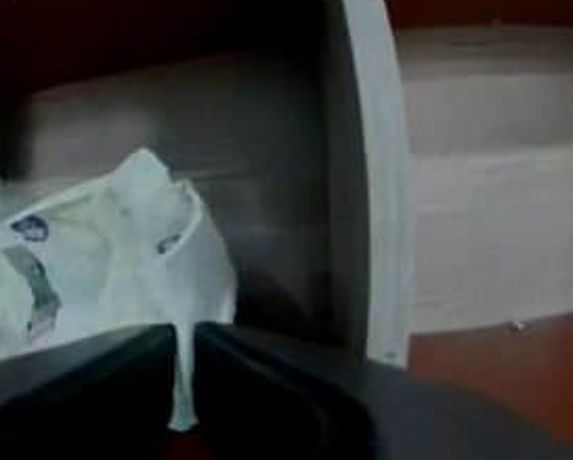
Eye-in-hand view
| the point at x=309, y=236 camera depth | 22 cm |
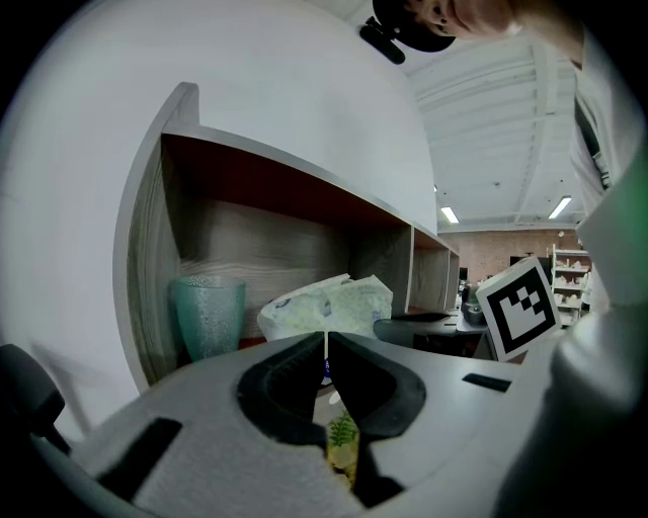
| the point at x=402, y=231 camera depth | 23 cm |
